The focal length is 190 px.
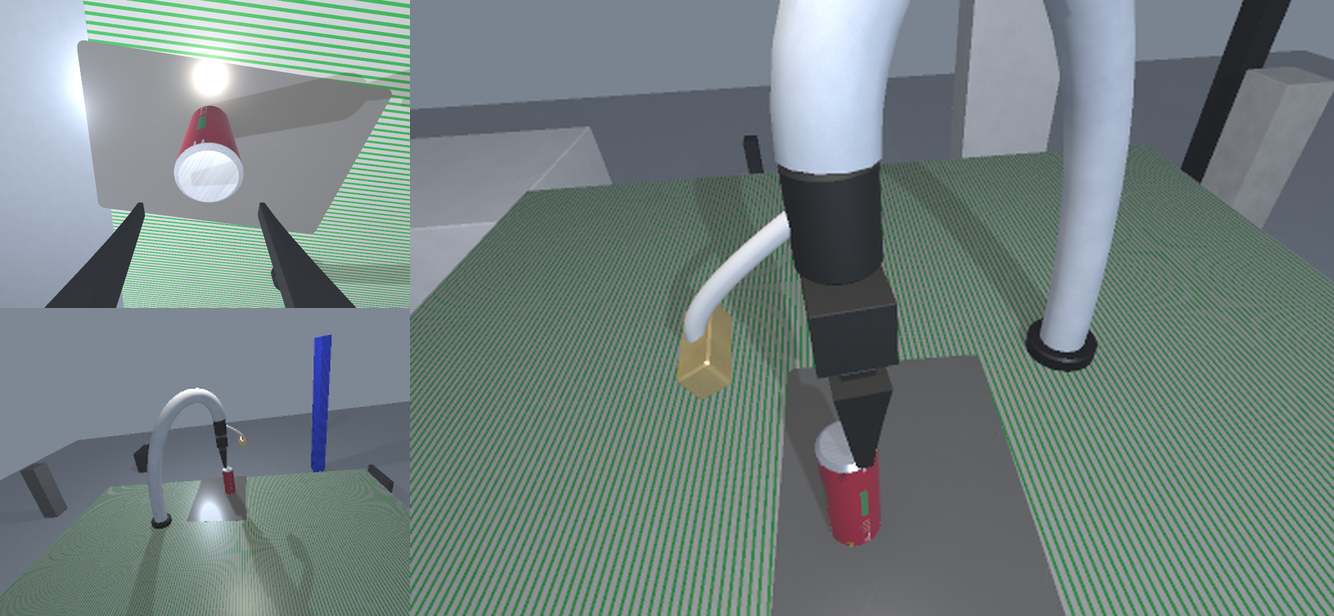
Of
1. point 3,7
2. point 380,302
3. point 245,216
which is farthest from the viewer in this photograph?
point 3,7

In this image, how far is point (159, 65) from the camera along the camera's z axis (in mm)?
229

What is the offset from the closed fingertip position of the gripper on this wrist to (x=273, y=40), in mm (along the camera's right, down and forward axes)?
(81, -165, 91)

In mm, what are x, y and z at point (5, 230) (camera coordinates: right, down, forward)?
(-1616, 620, 1522)

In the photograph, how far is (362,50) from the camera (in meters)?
0.22

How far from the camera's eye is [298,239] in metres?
0.35

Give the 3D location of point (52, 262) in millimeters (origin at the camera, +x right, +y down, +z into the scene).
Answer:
(-1366, 975, 1687)

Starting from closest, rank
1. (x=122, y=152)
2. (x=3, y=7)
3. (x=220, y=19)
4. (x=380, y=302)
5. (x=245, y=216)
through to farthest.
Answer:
1. (x=220, y=19)
2. (x=122, y=152)
3. (x=245, y=216)
4. (x=380, y=302)
5. (x=3, y=7)

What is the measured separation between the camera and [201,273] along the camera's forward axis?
406mm

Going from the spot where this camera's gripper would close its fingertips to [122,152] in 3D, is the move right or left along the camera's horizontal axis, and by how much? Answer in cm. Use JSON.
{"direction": "left", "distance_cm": 12.3}

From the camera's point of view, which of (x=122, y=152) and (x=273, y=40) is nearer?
(x=273, y=40)

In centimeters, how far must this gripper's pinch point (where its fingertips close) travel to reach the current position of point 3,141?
164.0

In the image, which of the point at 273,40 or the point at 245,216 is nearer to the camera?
the point at 273,40

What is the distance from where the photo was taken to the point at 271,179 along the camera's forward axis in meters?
0.30

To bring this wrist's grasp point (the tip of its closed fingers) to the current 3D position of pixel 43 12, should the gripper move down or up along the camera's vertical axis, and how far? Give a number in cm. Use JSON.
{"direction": "up", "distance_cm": 69.0}

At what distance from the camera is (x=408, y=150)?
26.8 centimetres

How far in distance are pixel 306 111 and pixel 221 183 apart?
18.0cm

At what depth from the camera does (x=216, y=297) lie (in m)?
0.44

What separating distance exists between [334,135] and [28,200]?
1.88 m

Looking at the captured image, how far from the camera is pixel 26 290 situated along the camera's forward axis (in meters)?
1.89

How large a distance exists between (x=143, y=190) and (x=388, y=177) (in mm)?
386

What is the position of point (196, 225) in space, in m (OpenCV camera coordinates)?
(-0.015, 0.131, 0.345)

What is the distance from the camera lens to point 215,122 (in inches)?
7.06

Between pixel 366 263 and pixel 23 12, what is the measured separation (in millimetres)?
1544

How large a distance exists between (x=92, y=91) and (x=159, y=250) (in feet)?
1.01

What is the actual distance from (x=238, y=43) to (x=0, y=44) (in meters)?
1.35

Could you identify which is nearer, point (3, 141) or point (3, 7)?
point (3, 7)
